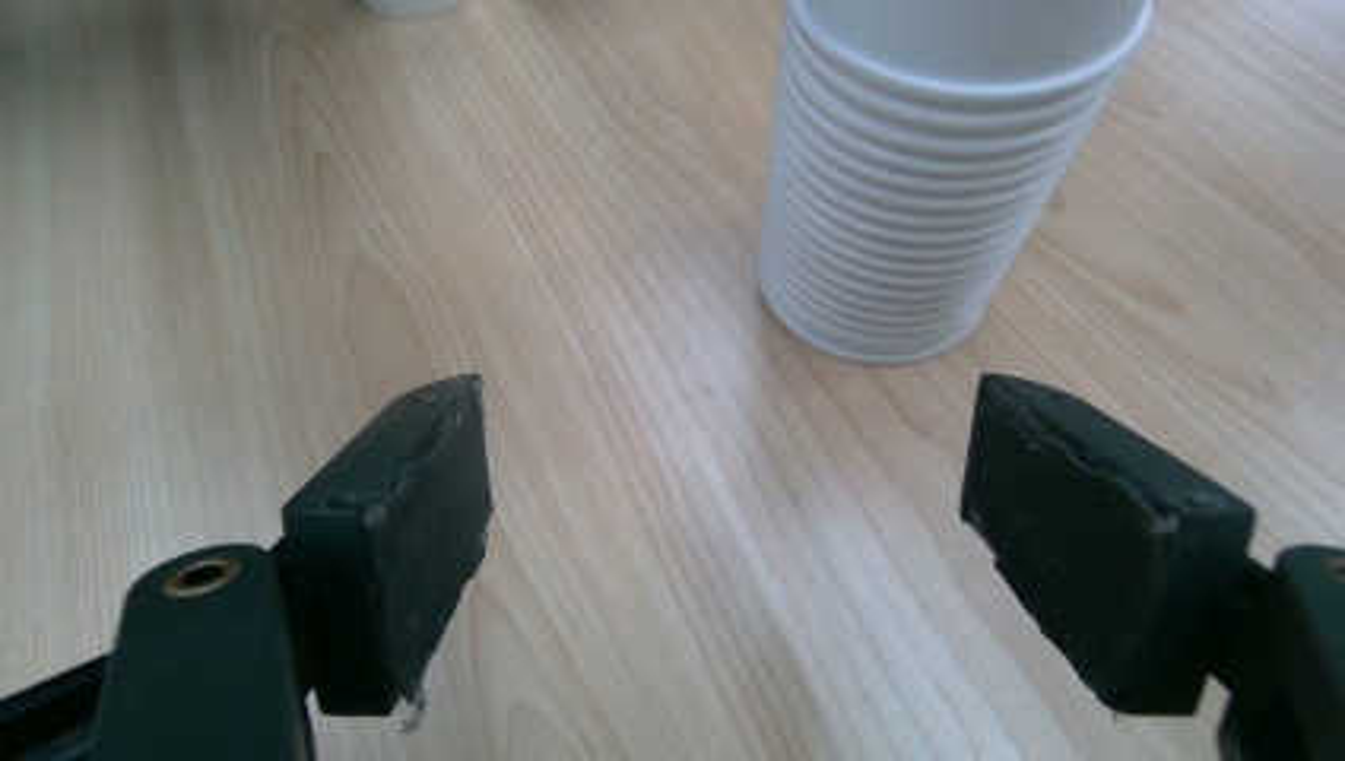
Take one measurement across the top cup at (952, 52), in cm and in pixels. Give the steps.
Physical span ~ 5.6 cm
Endpoints: (820, 52), (1127, 52)
Span in pixels = 1127 - 820 = 307 px
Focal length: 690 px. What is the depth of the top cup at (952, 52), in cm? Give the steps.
Distance from the camera = focal length * physical span / span in pixels = 690 * 5.6 / 307 = 12.6 cm
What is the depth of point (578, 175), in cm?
25.2
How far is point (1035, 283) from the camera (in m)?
0.218
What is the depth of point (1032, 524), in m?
0.084
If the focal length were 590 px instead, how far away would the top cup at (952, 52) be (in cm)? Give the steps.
Distance from the camera = focal length * physical span / span in pixels = 590 * 5.6 / 307 = 10.8 cm
